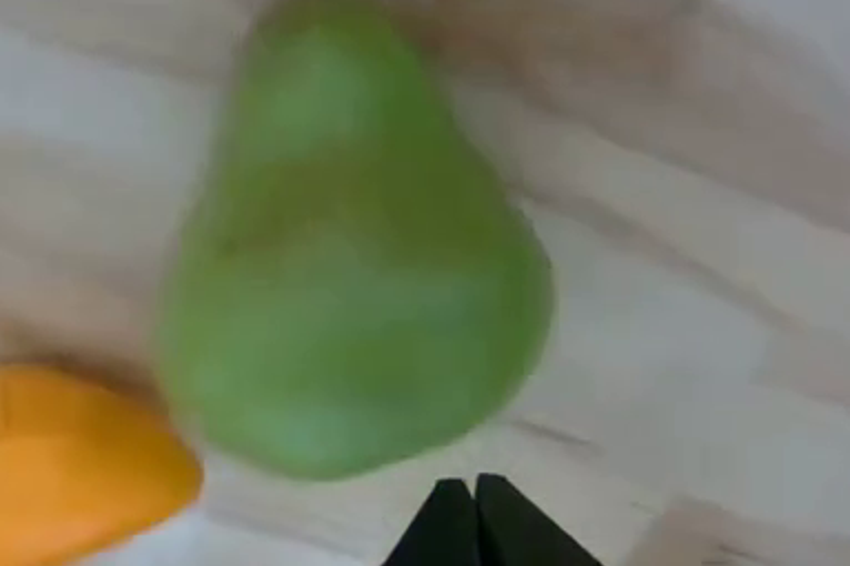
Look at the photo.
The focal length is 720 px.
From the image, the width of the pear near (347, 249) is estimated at 7 centimetres.
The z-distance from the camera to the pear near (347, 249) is 11 centimetres.
